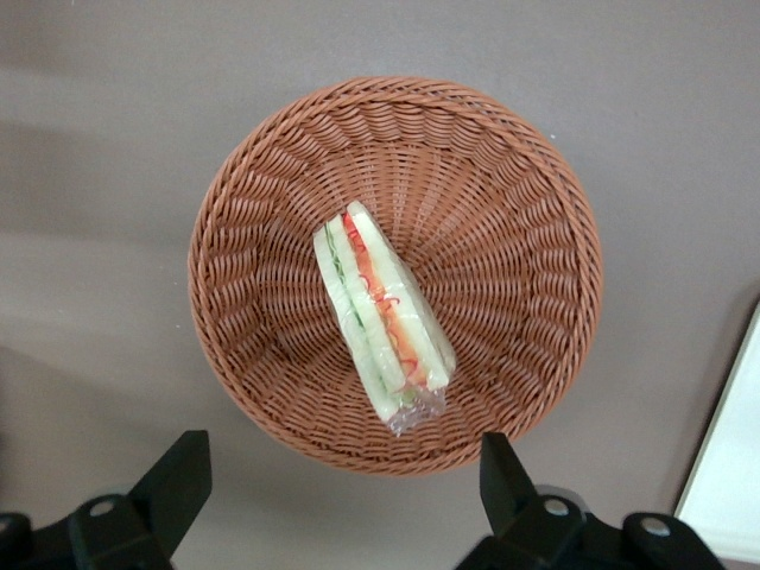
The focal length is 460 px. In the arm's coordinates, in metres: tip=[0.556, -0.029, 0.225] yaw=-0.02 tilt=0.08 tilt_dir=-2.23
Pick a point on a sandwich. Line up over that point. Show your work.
Sandwich: pixel (380, 312)
Where the gripper would land: (371, 331)
Offset right in the picture: about 0.005 m
Offset up in the picture: about 0.010 m
Picture right, in the arm's axes = (cos(yaw), sin(yaw)) = (cos(-0.02), sin(-0.02)) = (1.000, -0.020)
Picture up, in the arm's axes = (-sin(yaw), cos(yaw)) = (0.020, 1.000)
Move = offset right * picture right + offset up * picture up = 0.005 * (1.000, -0.020) + 0.010 * (0.020, 1.000) = (0.005, 0.010) m
Target = tip + move = (0.556, -0.029) + (0.005, 0.010) = (0.561, -0.019) m
Distance to move = sqrt(0.005^2 + 0.010^2) = 0.011 m
Lined up already (within 0.02 m)? 0.011 < 0.02, so yes
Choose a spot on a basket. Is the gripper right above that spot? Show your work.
Basket: pixel (511, 227)
Where the gripper would land: (371, 331)
Offset right in the picture: about 0.101 m
Offset up in the picture: about 0.054 m
Picture right, in the arm's axes = (cos(yaw), sin(yaw)) = (cos(-0.02), sin(-0.02)) = (1.000, -0.020)
Picture up, in the arm's axes = (-sin(yaw), cos(yaw)) = (0.020, 1.000)
Move = offset right * picture right + offset up * picture up = 0.101 * (1.000, -0.020) + 0.054 * (0.020, 1.000) = (0.102, 0.052) m
Target = tip + move = (0.556, -0.029) + (0.102, 0.052) = (0.658, 0.023) m
Distance to move = sqrt(0.102^2 + 0.052^2) = 0.114 m
Lined up (within 0.02 m)? 0.114 >= 0.02, so no
